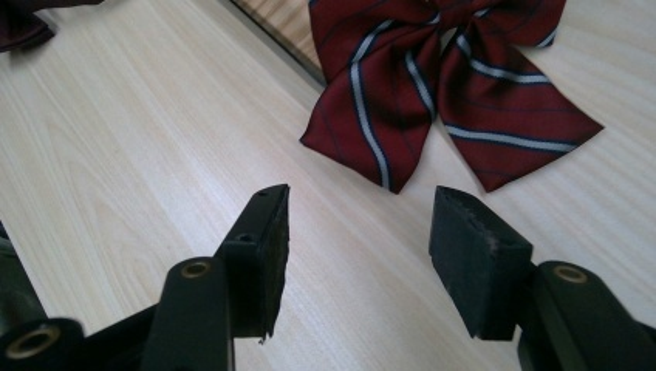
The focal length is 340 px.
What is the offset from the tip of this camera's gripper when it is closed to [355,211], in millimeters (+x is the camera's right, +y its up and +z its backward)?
(7, -8, -77)

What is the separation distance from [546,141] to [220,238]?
0.611 feet

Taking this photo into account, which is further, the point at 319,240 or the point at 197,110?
the point at 197,110

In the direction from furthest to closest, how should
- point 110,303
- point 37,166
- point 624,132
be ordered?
point 37,166
point 110,303
point 624,132

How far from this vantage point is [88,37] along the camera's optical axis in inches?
10.29

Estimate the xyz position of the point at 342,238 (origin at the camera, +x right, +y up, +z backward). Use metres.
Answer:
(0.008, -0.030, -0.188)

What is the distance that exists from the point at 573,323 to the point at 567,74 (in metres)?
0.173

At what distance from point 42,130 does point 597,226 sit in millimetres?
365

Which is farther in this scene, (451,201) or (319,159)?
(319,159)

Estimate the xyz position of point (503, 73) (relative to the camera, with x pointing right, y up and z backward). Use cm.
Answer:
(9.2, 5.9, -17.5)

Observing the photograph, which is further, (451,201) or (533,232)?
(533,232)

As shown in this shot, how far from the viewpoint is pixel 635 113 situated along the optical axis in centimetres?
16.7

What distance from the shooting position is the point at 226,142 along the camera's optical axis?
21.5 centimetres

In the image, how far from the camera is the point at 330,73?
0.567ft

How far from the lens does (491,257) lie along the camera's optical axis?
0.070 meters

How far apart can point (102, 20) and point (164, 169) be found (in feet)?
0.467

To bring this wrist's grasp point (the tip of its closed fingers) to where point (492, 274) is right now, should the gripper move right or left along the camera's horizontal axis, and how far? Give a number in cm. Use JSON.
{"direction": "right", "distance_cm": 2.6}

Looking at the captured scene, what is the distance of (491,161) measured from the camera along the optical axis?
0.172 meters

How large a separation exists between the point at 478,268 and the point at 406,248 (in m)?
0.105

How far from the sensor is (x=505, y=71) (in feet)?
0.572

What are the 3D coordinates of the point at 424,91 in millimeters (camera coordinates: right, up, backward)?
(51, 49, -175)

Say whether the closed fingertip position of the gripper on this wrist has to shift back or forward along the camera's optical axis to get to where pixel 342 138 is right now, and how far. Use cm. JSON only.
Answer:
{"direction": "forward", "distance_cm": 5.8}

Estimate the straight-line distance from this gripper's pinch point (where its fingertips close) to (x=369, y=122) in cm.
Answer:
7.4

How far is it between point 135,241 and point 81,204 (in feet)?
0.178

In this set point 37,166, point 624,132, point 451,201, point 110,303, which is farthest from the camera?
point 37,166

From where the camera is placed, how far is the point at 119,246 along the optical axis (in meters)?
0.218

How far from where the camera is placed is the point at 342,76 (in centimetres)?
16.6
